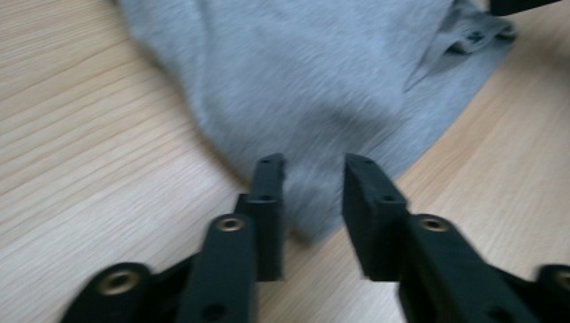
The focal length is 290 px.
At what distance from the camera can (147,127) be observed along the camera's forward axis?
0.14 m

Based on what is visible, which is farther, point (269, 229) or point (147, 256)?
point (147, 256)

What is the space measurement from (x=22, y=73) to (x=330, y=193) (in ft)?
0.52

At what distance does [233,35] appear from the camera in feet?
0.51

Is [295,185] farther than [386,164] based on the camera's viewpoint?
No

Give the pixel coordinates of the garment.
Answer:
(316,101)

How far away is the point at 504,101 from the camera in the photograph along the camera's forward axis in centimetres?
19.0

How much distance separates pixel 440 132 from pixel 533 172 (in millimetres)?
57

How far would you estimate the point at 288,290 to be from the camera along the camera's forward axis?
114mm

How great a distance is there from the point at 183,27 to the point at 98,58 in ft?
0.16

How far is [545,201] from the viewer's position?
15.6 centimetres

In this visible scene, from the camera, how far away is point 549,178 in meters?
0.16

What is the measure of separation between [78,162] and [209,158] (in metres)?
0.06

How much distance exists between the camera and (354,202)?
8.7 cm

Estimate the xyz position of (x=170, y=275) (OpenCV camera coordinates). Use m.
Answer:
(-0.026, 0.025, 0.065)

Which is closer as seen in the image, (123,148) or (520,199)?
(123,148)

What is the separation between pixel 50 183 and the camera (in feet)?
0.39

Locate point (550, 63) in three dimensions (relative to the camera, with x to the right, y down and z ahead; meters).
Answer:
(0.202, -0.075, 0.221)
